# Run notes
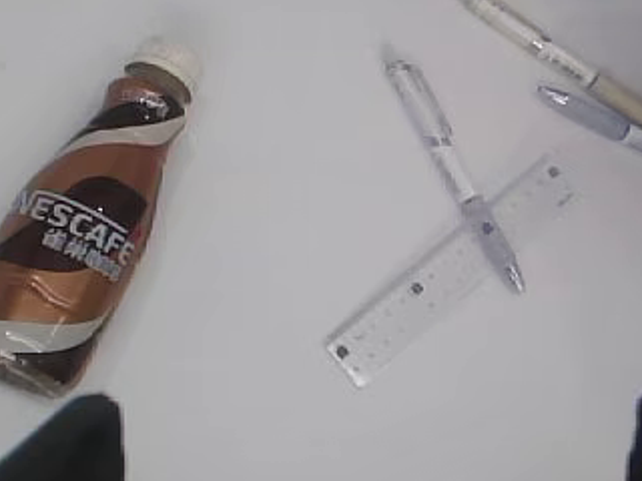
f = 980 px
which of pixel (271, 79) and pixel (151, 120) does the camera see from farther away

pixel (271, 79)

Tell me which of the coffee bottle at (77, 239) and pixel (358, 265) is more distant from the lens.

pixel (358, 265)

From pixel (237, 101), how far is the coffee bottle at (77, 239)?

about 5.1 inches

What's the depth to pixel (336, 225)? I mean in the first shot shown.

about 19.4 inches

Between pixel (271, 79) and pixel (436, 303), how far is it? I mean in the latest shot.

about 5.6 inches

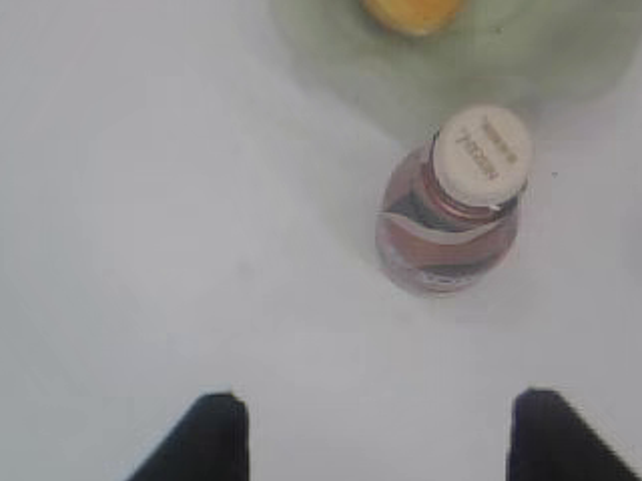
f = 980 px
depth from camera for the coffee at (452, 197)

about 12.8 inches

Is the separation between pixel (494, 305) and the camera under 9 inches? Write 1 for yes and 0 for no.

0

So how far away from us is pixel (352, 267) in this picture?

about 18.6 inches

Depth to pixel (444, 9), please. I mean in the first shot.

about 21.3 inches

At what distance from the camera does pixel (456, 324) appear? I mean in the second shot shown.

about 18.4 inches

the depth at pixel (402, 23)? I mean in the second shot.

about 17.5 inches

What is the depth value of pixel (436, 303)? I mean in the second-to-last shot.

about 19.5 inches

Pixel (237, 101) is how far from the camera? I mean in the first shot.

about 19.5 inches

